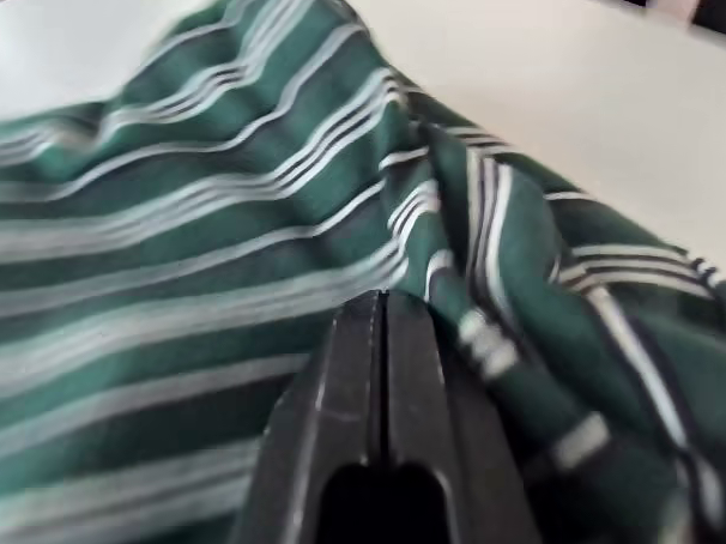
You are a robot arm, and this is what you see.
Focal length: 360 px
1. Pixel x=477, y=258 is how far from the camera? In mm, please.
Pixel x=477, y=258 sits about 87 millimeters away.
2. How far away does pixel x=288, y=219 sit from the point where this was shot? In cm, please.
I'd estimate 11.1 centimeters.
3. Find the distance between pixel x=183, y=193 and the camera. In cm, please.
That's 11.4 centimeters.
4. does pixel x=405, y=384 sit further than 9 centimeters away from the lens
no
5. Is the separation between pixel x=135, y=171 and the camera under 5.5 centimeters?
no
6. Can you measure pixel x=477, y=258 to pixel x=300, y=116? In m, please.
It's about 0.082 meters.
